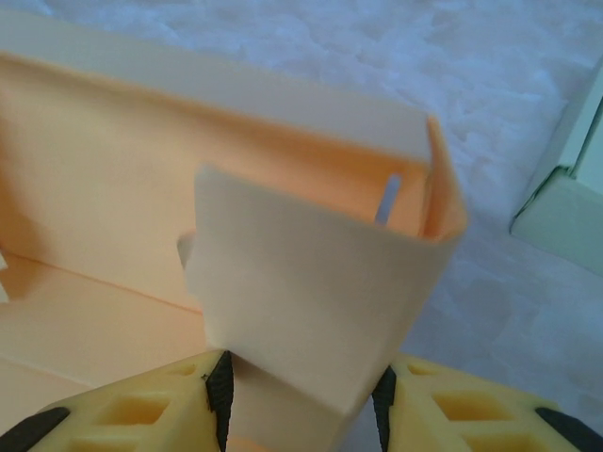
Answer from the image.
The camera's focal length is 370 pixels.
Of point (116, 250) and point (411, 304), the one nearer the lens is point (411, 304).
Of point (566, 248) and point (169, 266), the camera is closer to point (169, 266).
Between point (581, 32) and point (536, 405), the object deeper in the scene is point (581, 32).
The distance between the camera and point (126, 366) comes out to thirteen centimetres.
Point (536, 405) and point (116, 250) are thirteen centimetres apart.
